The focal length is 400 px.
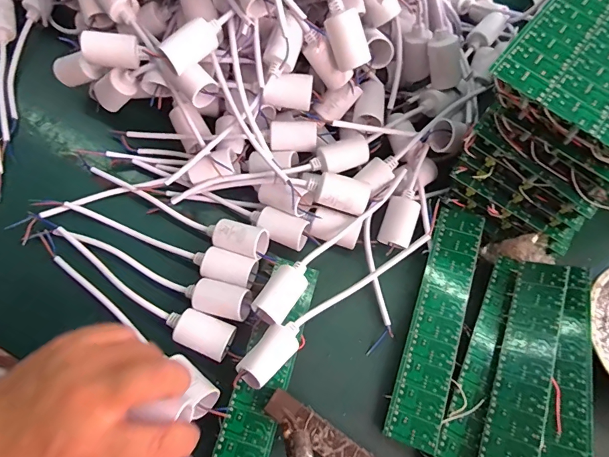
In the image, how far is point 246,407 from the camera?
0.987ft

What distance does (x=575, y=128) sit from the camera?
9.92 inches

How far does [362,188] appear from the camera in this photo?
0.356 m

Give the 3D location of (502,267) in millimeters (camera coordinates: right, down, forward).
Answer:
(178, 35, 365)

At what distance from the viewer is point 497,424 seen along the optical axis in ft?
0.973

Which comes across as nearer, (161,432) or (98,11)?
(161,432)

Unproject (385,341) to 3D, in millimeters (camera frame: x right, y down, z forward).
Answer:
(68, 95, 342)

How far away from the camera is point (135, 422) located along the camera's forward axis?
0.220m

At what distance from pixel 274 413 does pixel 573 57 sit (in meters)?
0.317

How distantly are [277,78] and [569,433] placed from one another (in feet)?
1.167

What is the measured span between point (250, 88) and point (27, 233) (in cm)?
23.8

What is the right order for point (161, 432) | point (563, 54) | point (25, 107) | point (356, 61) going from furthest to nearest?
point (25, 107) → point (356, 61) → point (563, 54) → point (161, 432)

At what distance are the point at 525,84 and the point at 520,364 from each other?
8.08 inches

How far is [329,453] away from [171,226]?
0.773 feet

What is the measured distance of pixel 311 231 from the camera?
14.28 inches

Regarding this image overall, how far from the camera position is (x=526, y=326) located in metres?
0.325

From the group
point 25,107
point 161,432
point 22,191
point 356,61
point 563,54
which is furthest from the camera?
point 25,107

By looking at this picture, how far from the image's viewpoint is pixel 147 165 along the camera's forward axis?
39.8cm

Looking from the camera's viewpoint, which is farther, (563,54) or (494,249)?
(494,249)

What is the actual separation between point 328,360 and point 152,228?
20.1cm

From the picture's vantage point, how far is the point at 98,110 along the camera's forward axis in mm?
424

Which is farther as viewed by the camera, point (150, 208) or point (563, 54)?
point (150, 208)

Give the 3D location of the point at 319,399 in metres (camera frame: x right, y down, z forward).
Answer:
(0.012, 0.135, 0.320)
